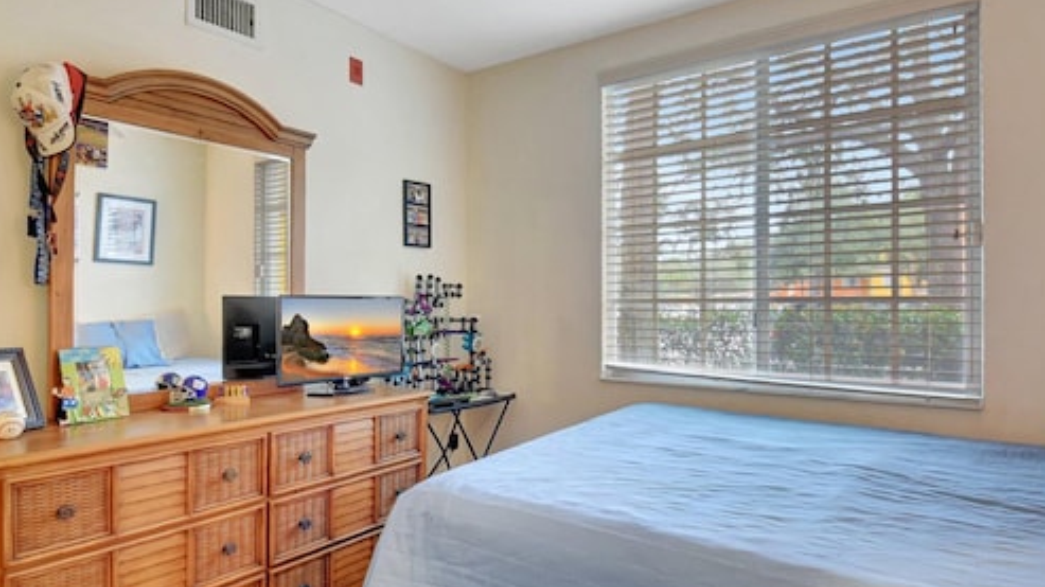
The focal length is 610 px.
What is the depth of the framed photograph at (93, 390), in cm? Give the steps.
Edges: (93, 347), (93, 422)
Physical span ≈ 24.8 cm
Span in pixels = 422 − 347 = 75 px
Depth = focal length × physical span ÷ span in pixels = 610 × 24.8 ÷ 75 = 201.7 cm
